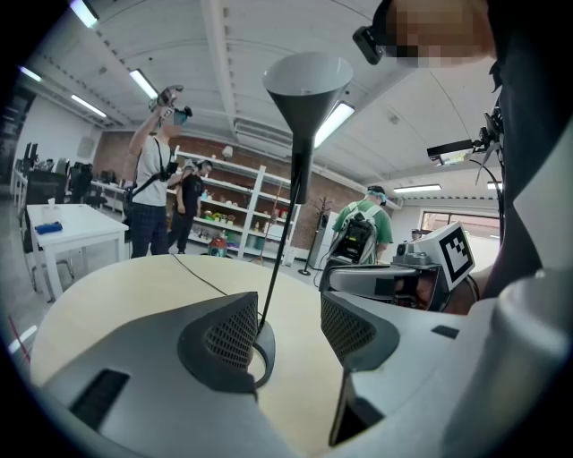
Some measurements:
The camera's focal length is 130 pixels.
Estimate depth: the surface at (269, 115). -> 6.9 feet
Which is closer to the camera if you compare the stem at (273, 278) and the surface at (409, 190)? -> the stem at (273, 278)
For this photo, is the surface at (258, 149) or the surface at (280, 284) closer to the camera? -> the surface at (280, 284)
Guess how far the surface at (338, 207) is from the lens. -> 12.4 feet
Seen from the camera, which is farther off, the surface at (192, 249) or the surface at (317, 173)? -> the surface at (317, 173)
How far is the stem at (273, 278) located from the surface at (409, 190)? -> 12.2 feet
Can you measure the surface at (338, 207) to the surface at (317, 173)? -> 3.9 feet
